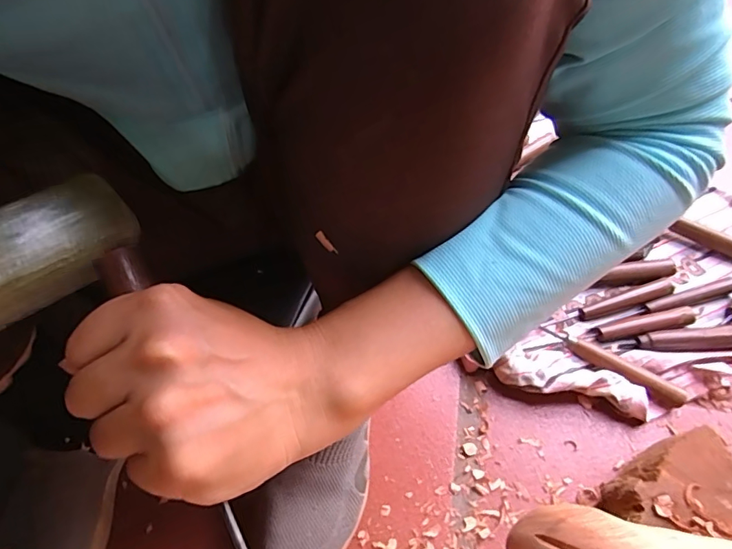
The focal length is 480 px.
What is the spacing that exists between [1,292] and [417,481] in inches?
14.65

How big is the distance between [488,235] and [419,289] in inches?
1.49

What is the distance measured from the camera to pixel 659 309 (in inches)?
21.13

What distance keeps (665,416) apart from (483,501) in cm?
21.0

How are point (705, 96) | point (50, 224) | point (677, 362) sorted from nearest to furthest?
point (50, 224), point (705, 96), point (677, 362)

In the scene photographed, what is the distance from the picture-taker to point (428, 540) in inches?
16.20

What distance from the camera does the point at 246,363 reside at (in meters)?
0.175

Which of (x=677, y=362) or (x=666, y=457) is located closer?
(x=666, y=457)

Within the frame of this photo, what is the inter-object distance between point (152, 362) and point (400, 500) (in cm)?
33.7

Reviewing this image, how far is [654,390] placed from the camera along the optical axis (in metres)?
0.485

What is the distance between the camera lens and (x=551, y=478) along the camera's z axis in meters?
0.448

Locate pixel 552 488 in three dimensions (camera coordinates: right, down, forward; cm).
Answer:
(16.6, 19.2, 44.3)

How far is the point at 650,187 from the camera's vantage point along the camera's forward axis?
20.8cm

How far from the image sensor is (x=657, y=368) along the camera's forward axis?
0.504 m

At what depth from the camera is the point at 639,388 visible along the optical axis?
0.477m

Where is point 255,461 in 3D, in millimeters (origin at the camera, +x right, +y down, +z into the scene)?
(-40, 66, 169)

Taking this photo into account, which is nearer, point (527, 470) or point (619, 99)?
point (619, 99)

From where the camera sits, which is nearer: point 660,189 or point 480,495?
point 660,189

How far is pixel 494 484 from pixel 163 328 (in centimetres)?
37.6

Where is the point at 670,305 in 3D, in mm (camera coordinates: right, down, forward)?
(330, 33, 538)

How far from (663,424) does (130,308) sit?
0.509m

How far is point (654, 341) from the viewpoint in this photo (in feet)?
1.694

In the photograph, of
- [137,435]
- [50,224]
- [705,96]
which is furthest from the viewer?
[705,96]
